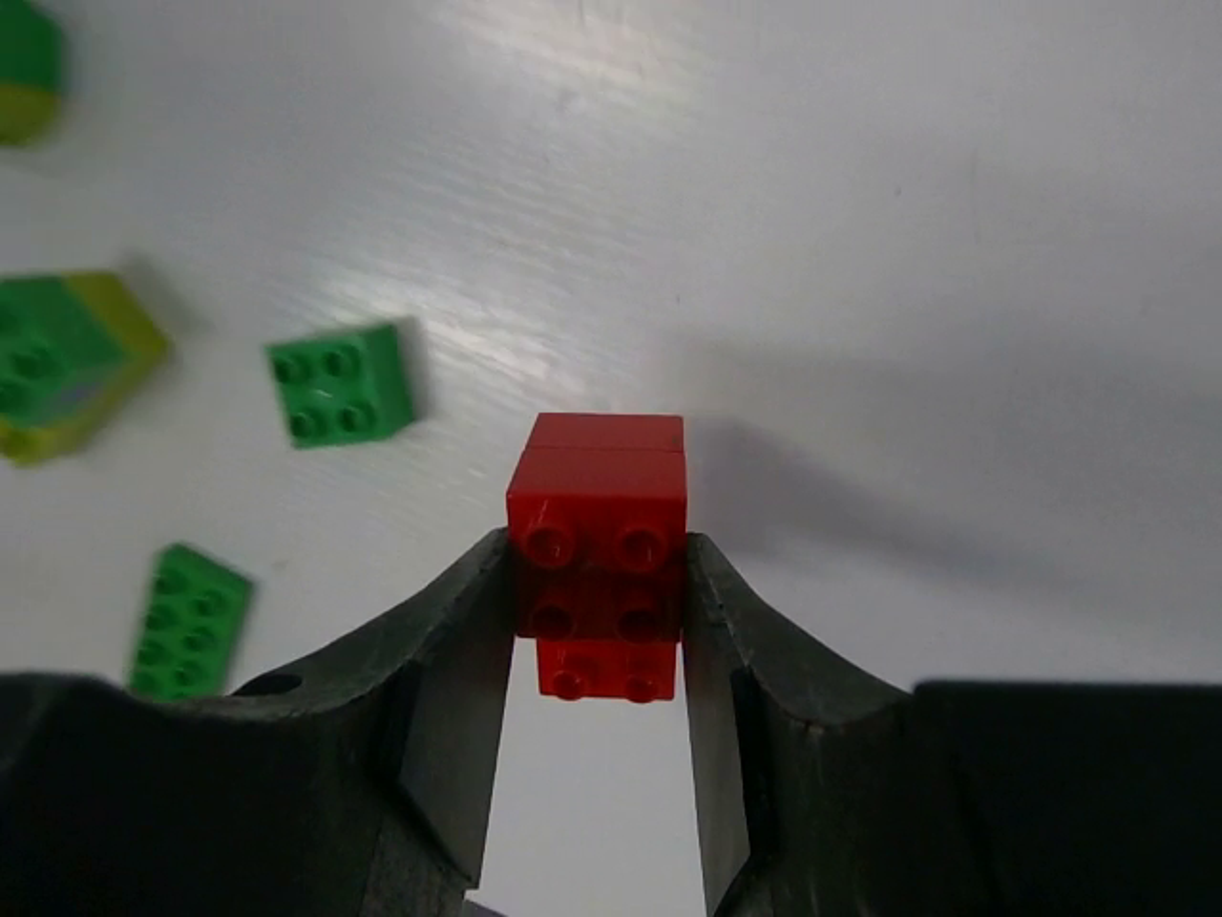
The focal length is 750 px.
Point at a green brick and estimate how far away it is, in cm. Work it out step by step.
Location: (340, 383)
Edge pixels: (279, 400), (403, 377)
Span in pixels = sqrt((403 - 279)**2 + (400 - 377)**2) = 126 px
True span ~ 3.5 cm
Depth = focal length * true span / span in pixels = 750 * 3.5 / 126 = 20.8 cm
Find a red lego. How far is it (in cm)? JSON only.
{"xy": [579, 669], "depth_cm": 15.9}
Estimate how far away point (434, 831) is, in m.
0.084
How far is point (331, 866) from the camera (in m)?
0.062
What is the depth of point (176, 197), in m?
0.219
